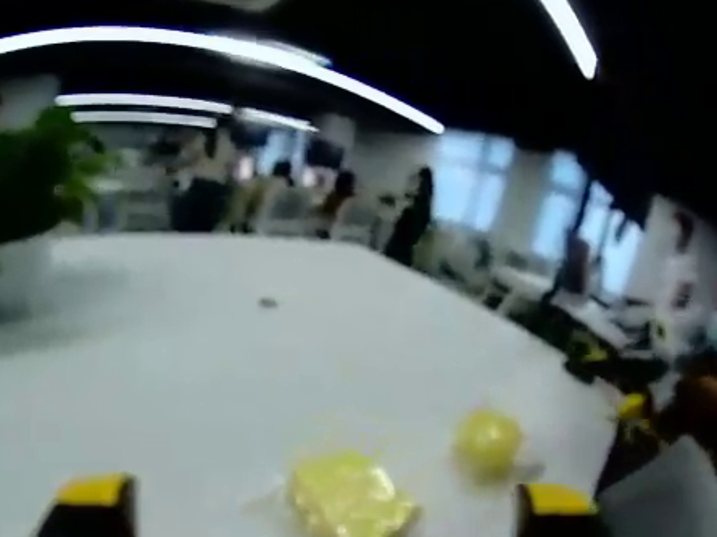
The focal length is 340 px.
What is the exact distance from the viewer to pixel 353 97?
207.41 inches

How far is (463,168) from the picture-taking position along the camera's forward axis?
4.740m

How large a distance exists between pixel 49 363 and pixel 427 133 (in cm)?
562.8

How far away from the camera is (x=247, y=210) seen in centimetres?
281.4

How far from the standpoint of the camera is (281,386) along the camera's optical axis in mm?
375

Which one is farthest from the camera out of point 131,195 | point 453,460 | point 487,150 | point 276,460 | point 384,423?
point 487,150

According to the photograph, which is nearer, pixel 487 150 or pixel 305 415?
pixel 305 415

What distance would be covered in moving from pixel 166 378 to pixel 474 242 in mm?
4403

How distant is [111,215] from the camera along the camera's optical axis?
2339 mm

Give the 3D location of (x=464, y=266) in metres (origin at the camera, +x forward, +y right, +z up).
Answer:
(4.401, 1.429, 0.051)

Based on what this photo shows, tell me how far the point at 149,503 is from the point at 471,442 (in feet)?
1.024

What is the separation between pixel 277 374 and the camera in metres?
0.396

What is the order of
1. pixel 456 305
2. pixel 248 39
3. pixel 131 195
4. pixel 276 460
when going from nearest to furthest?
pixel 276 460 → pixel 456 305 → pixel 131 195 → pixel 248 39

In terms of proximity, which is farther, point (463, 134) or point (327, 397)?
point (463, 134)

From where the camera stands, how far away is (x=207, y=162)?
2.514 metres

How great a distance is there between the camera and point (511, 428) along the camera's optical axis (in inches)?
13.16

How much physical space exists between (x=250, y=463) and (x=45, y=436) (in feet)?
0.670

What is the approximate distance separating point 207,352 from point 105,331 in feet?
0.515

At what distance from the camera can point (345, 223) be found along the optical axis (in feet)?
10.628

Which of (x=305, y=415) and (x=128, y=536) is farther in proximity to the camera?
(x=305, y=415)

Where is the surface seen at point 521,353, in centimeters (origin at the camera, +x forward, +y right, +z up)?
(70.6, 38.4, -18.4)

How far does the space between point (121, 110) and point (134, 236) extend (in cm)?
506.5

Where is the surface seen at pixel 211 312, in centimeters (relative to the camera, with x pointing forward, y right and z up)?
(51.3, -23.9, -6.7)
